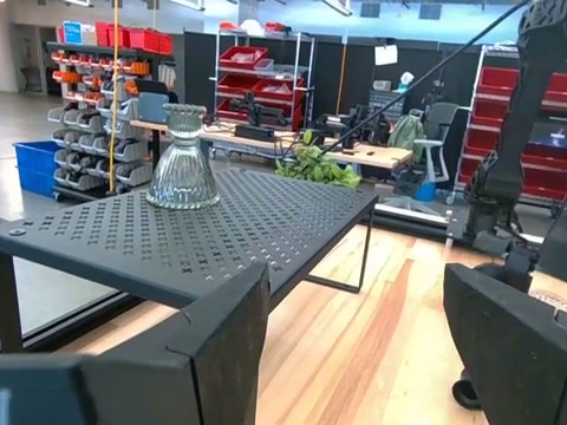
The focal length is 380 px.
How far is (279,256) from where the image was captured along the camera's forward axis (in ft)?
0.928

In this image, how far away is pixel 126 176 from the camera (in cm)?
295.8

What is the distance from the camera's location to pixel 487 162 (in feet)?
2.112

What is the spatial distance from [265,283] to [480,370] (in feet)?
0.179

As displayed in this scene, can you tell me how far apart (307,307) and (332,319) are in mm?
37

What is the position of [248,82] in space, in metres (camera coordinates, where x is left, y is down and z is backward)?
(0.436, -1.680, -5.001)

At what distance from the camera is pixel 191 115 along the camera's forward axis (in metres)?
0.375

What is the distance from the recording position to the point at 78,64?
294.2cm

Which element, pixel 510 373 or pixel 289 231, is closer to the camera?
pixel 510 373

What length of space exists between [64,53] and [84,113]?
46.8cm

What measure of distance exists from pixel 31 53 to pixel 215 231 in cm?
682.7

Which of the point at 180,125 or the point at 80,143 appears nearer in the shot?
the point at 180,125

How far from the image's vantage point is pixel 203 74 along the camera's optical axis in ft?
17.209

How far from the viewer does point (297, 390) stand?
1.116ft

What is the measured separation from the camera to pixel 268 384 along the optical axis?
346 millimetres

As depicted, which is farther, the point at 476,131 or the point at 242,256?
the point at 476,131

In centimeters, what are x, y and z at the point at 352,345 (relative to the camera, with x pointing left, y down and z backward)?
(-7.5, 14.3, -40.4)

